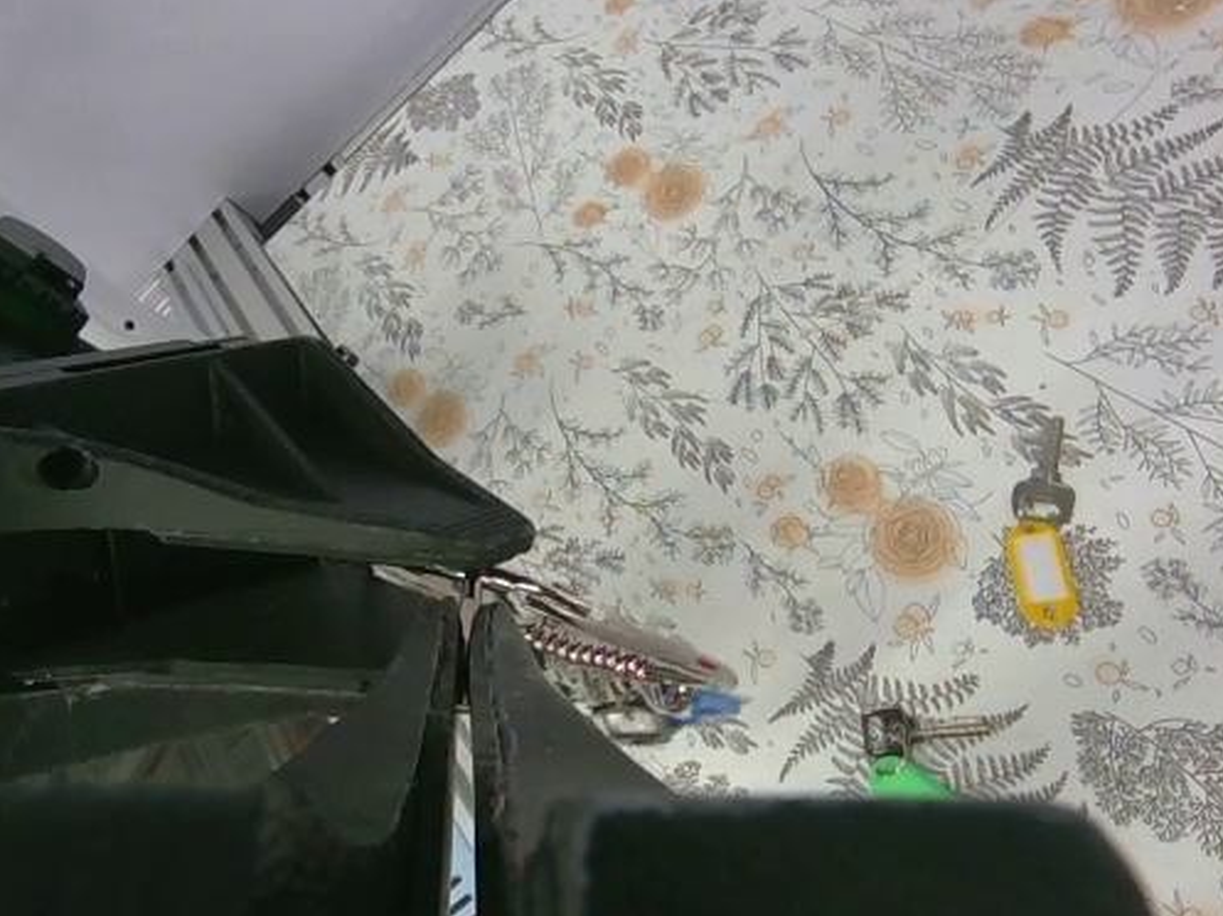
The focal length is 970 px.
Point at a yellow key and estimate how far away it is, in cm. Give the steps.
Pixel: (1037, 550)
Edges: (1028, 519), (1056, 629)
Size in the image = sqrt((1056 - 1028)^2 + (629 - 519)^2) = 114 px
Physical size ≈ 5.0 cm
Depth = focal length * physical size / size in the image = 970 * 5.0 / 114 = 42.5 cm
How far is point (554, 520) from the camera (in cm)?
55.6
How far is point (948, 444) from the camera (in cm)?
46.5
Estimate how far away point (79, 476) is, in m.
0.163
